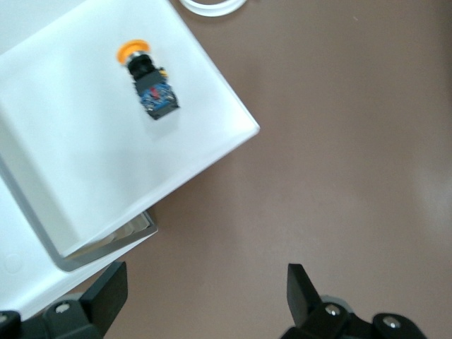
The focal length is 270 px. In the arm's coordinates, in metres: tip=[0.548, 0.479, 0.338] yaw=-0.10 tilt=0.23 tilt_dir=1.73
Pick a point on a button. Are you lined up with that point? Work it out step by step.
Button: pixel (147, 78)
Going straight down, the gripper lands at: (231, 221)
Error right in the picture: about -0.078 m
Error up in the picture: about 0.170 m
Picture right, in the arm's axes = (cos(yaw), sin(yaw)) = (cos(-0.10), sin(-0.10)) = (0.995, -0.100)
Picture up, in the arm's axes = (-sin(yaw), cos(yaw)) = (0.100, 0.995)
Move = error right * picture right + error up * picture up = -0.078 * (0.995, -0.100) + 0.170 * (0.100, 0.995) = (-0.061, 0.177) m
Goal = tip + move = (0.548, 0.479) + (-0.061, 0.177) = (0.487, 0.656) m
Distance to move = sqrt((-0.061)^2 + 0.177^2) = 0.187 m
Lined up (within 0.02 m)? 0.187 >= 0.02, so no
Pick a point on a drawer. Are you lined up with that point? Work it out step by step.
Drawer: pixel (85, 156)
Going straight down, the gripper lands at: (231, 221)
Error right in the picture: about -0.158 m
Error up in the picture: about 0.093 m
Picture right, in the arm's axes = (cos(yaw), sin(yaw)) = (cos(-0.10), sin(-0.10)) = (0.995, -0.100)
Picture up, in the arm's axes = (-sin(yaw), cos(yaw)) = (0.100, 0.995)
Move = error right * picture right + error up * picture up = -0.158 * (0.995, -0.100) + 0.093 * (0.100, 0.995) = (-0.148, 0.108) m
Goal = tip + move = (0.548, 0.479) + (-0.148, 0.108) = (0.400, 0.587) m
Distance to move = sqrt((-0.148)^2 + 0.108^2) = 0.183 m
Lined up (within 0.02 m)? 0.183 >= 0.02, so no
